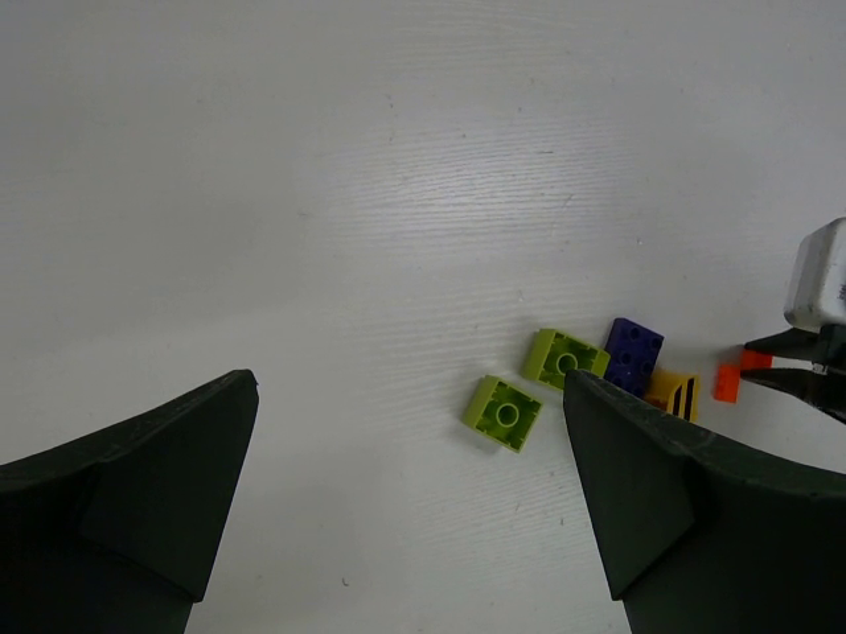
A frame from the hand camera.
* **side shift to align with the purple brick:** 132 millimeters right
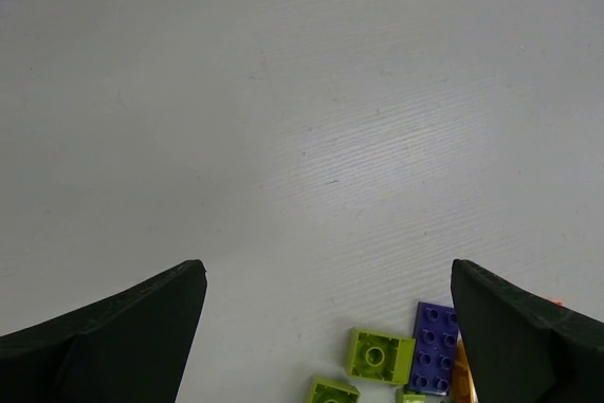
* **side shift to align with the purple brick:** 75 millimeters right
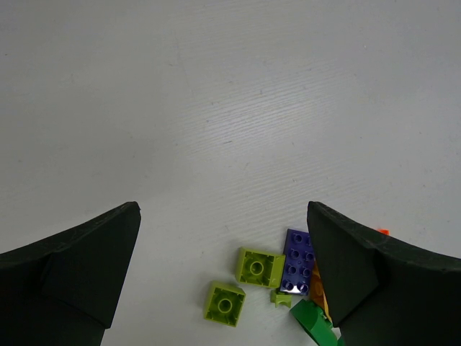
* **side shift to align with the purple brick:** 74 millimeters right
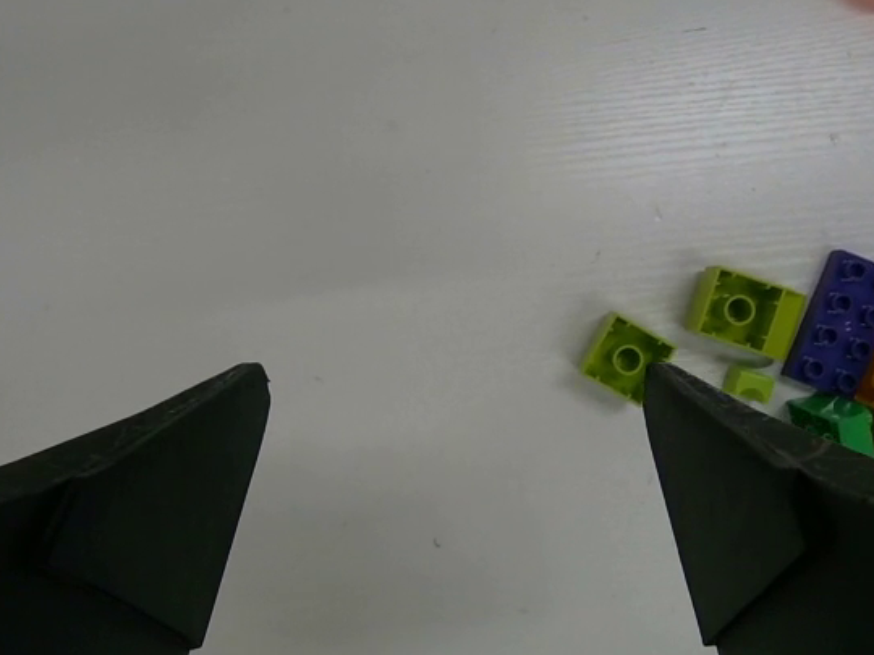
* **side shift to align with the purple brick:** 178 millimeters right
